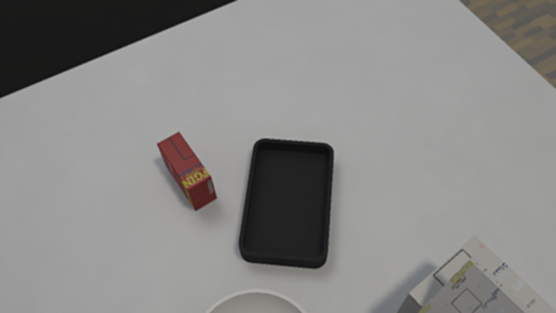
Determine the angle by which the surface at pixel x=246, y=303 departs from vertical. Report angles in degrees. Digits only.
34
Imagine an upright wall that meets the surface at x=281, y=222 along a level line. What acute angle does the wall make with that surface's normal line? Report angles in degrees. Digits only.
0
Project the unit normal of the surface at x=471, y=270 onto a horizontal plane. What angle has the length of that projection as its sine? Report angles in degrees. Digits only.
56
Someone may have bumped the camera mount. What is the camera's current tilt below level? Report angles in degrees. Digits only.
59
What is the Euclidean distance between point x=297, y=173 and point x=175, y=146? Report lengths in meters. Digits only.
0.13
